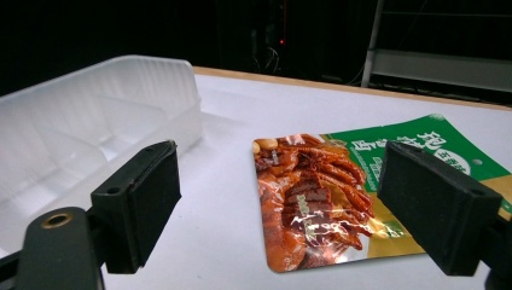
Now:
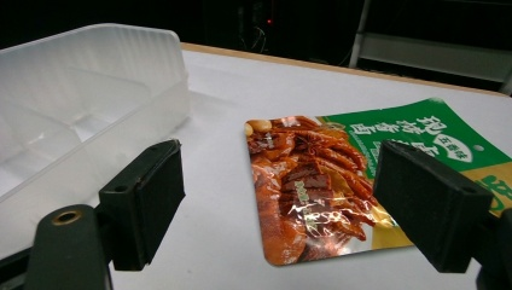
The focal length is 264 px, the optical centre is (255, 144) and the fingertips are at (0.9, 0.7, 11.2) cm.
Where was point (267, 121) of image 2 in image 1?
[273, 139]
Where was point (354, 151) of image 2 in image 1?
[354, 166]
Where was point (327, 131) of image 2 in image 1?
[329, 147]
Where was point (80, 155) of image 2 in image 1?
[105, 173]
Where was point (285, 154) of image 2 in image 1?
[289, 169]
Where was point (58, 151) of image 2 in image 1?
[87, 170]
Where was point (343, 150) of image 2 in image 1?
[343, 165]
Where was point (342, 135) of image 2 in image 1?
[343, 152]
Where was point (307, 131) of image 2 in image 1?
[310, 148]
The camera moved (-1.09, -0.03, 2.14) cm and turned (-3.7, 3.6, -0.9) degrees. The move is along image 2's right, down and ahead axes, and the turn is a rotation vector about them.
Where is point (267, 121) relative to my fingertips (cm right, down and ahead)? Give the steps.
Match in image 1: (273, 139)
Lens distortion: small
Without the rotation = (273, 139) rotated by (3.7, -3.6, 0.9) degrees = (257, 122)
Disparity in x = 257 − 267 = -10 px
Pixels from centre = 257 − 255 = 2 px
Depth = (focal length × move right − pixels from centre × move ahead) / disparity = (264 × (-1.09) − 2 × 2.14) / (-10) = (-287.76 − 4.28) / (-10) = -292.04 / (-10) = 29.2 cm
Right of the camera = (x − centre x) × depth / focal length = (267 − 255) × 29.2 / 264 = 1.3 cm
Down from the camera = (y − centre y) × depth / focal length = (121 − 144) × 29.2 / 264 = -2.5 cm
From the fingertips = (right, down, depth) − fingertips = (1.3, -2.5, 29.2) − (0.9, 0.7, 11.2) = (0.4, -3.2, 18.0) cm
Between the fingers? no
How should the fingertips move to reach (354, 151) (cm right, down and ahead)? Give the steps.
Match in image 1: (354, 166)
Lens distortion: small
Without the rotation = (354, 166) rotated by (3.7, -3.6, 0.9) degrees = (335, 150)
Disparity in x = 335 − 354 = -19 px
Pixels from centre = 335 − 255 = 80 px
Depth = (focal length × move right − pixels from centre × move ahead) / disparity = (264 × (-1.09) − 80 × 2.14) / (-19) = (-287.76 − 171.2) / (-19) = -458.96 / (-19) = 24.2 cm
Right of the camera = (x − centre x) × depth / focal length = (354 − 255) × 24.2 / 264 = 9.1 cm
Down from the camera = (y − centre y) × depth / focal length = (151 − 144) × 24.2 / 264 = 0.6 cm
From the fingertips = (right, down, depth) − fingertips = (9.1, 0.6, 24.2) − (0.9, 0.7, 11.2) = (8.2, -0.1, 13.0) cm
Between the fingers? no
